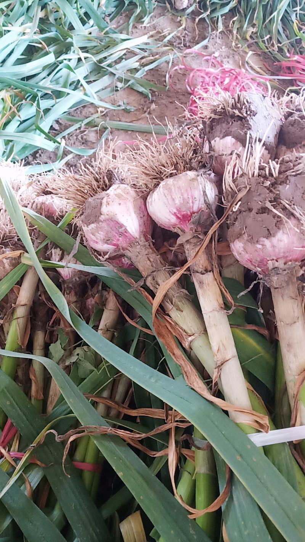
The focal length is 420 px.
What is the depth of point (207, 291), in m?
0.326
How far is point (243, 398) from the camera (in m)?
0.308
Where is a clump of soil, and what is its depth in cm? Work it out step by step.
Location: (246, 120)
Endpoints: (210, 117), (281, 123)
Size in the image = √((281 − 210)² + (123 − 117)²) = 71 px
Actual size ≈ 5.5 cm
Distance = focal length × actual size / size in the image = 420 × 5.5 / 71 = 32.5 cm
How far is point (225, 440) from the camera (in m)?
0.283
